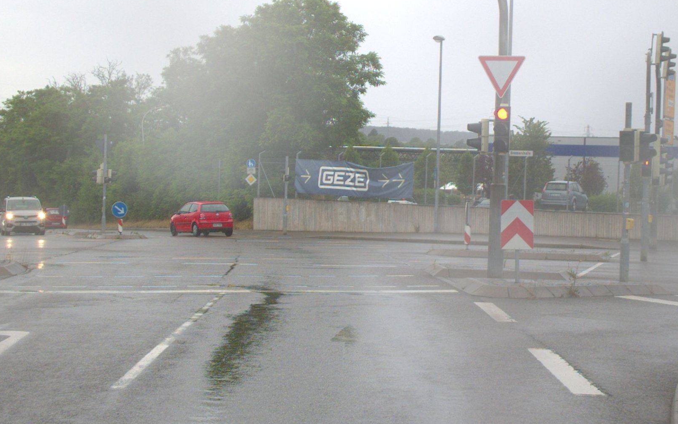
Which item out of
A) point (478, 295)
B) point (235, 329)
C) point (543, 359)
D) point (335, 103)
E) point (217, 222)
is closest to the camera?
point (543, 359)

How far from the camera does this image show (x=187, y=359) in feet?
42.7

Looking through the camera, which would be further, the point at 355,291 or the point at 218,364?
the point at 355,291

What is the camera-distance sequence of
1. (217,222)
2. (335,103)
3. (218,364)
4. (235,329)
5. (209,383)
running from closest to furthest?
(209,383) → (218,364) → (235,329) → (217,222) → (335,103)

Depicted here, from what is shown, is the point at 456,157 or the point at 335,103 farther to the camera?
the point at 335,103

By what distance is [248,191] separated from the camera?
71.1 m

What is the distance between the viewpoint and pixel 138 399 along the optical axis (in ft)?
34.2

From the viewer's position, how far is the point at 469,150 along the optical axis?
866 inches

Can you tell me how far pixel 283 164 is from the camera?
220 ft

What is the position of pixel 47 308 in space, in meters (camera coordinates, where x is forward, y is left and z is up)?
(18.89, 3.80, -1.24)

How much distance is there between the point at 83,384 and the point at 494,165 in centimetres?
1523

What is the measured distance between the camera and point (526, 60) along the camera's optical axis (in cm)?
2538

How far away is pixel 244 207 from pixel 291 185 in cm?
527

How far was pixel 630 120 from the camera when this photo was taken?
2161cm

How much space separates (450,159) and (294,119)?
42.2m

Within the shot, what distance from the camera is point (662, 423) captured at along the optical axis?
9.88 meters

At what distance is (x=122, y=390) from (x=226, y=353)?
2779 millimetres

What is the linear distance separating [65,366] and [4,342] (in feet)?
6.96

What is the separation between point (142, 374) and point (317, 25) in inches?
2295

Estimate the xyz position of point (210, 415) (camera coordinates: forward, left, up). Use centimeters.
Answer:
(976, 87, -136)

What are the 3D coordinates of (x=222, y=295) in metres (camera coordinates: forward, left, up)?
(21.16, 1.71, -1.21)

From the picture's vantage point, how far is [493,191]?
22.0 m

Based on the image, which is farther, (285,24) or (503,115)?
(285,24)
